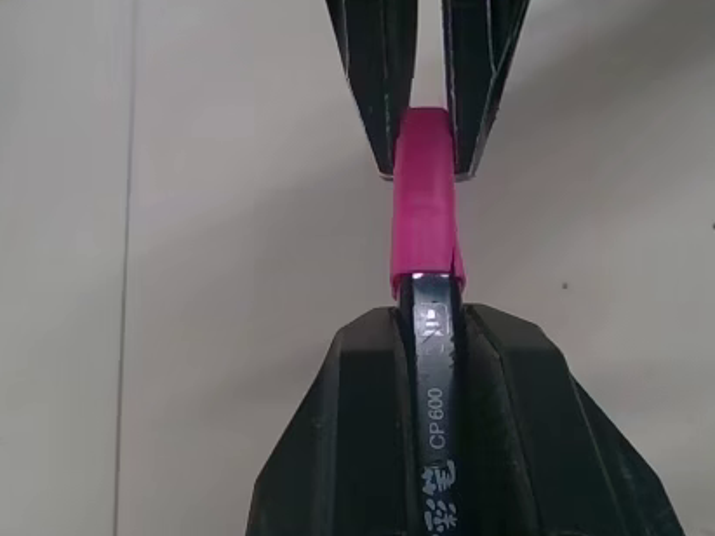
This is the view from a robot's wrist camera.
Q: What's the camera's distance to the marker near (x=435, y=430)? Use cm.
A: 8.0
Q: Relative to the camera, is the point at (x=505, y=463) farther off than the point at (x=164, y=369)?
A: No.
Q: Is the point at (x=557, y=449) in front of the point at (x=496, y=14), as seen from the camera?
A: Yes.
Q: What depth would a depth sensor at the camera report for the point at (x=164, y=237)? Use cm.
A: 33.3
